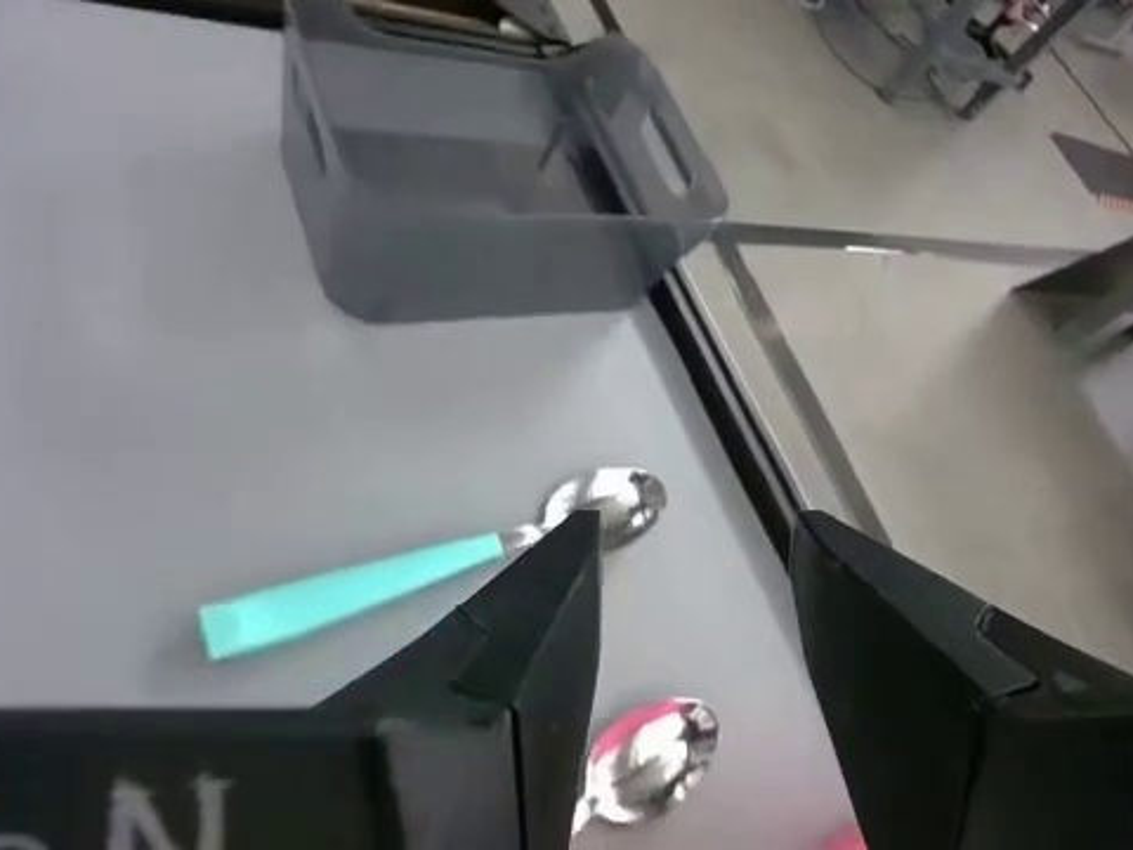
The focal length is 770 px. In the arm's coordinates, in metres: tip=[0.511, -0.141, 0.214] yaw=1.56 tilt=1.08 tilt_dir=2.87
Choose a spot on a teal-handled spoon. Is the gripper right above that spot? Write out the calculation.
Teal-handled spoon: pixel (400, 574)
Where the gripper would land: (402, 815)
Error right in the picture: about -0.020 m
Error up in the picture: about 0.078 m
Picture right, in the arm's axes = (cos(yaw), sin(yaw)) = (cos(1.56), sin(1.56)) = (0.011, 1.000)
Picture up, in the arm's axes = (-sin(yaw), cos(yaw)) = (-1.000, 0.011)
Move = error right * picture right + error up * picture up = -0.020 * (0.011, 1.000) + 0.078 * (-1.000, 0.011) = (-0.078, -0.019) m
Target = tip + move = (0.511, -0.141) + (-0.078, -0.019) = (0.433, -0.160) m
Distance to move = sqrt((-0.078)^2 + (-0.019)^2) = 0.080 m
Lined up (within 0.02 m)? 0.080 >= 0.02, so no
